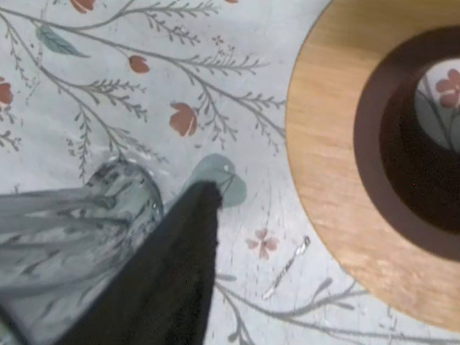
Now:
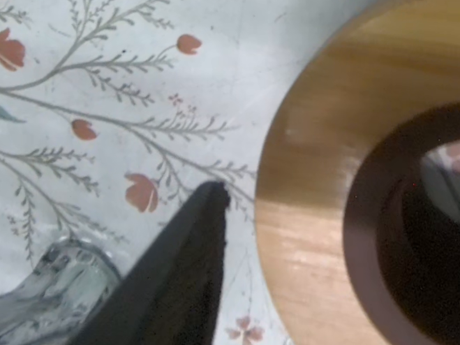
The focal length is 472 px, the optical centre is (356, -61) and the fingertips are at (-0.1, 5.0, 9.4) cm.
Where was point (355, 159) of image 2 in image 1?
[365, 70]
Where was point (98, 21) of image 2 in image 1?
out of view
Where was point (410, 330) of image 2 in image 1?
[404, 212]
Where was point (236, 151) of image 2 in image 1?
[265, 84]
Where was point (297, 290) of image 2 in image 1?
[315, 177]
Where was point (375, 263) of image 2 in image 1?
[379, 157]
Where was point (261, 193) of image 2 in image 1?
[291, 99]
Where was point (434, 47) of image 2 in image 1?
out of view
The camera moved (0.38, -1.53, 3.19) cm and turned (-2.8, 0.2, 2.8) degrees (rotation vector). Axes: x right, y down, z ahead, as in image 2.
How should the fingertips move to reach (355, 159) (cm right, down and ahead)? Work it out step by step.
Same point in image 1: (365, 70)
Lens distortion: small
Without the rotation = (365, 70) rotated by (2.8, -0.2, -2.8) degrees = (369, 45)
Parallax in y = 45 − 159 = -114 px
Pixels from centre = 45 − (-61) = 106 px
Depth = (focal length × move down − pixels from centre × move ahead) ÷ parallax = (472 × (-1.53) − 106 × 3.19) ÷ (-114) = (-722.16 − 338.14) ÷ (-114) = -1060.3 ÷ (-114) = 9.3 cm
Right of the camera ≈ 0.0 cm
Down from the camera ≈ 4.1 cm
From the fingertips = (right, down, depth) − fingertips = (0.0, 4.1, 9.3) − (-0.1, 5.0, 9.4) = (0.1, -0.9, -0.1) cm
Between the fingers? yes
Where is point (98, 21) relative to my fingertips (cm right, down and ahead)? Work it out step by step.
Same point in image 1: out of view, so can't triangulate
Depth ≈ 13.4 cm
Right of the camera = (x − centre x) × depth ÷ focal length = (98 − 356) × 13.4 ÷ 472 = -7.3 cm
Down from the camera = (y − centre y) × depth ÷ focal length = (21 − (-61)) × 13.4 ÷ 472 = 2.3 cm
From the fingertips = (right, down, depth) − fingertips = (-7.3, 2.3, 13.4) − (-0.1, 5.0, 9.4) = (-7.2, -2.7, 4.0) cm
Between the fingers? no
